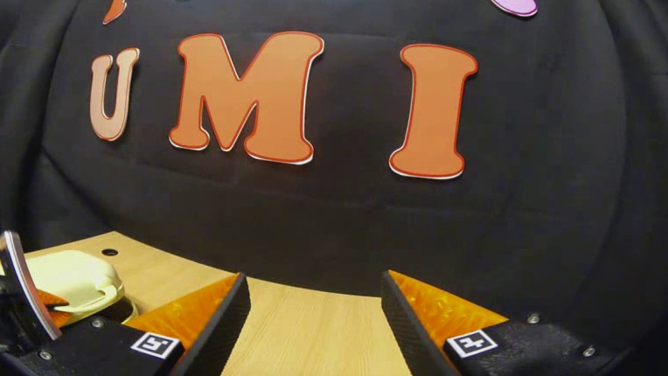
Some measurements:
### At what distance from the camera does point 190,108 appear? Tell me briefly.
Estimated at 54.6 cm.

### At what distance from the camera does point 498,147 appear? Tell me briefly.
Estimated at 49.1 cm.

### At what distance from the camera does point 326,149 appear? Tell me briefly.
Estimated at 53.5 cm.

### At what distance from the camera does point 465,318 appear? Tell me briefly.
Estimated at 9.8 cm.

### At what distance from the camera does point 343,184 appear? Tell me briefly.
Estimated at 55.3 cm.

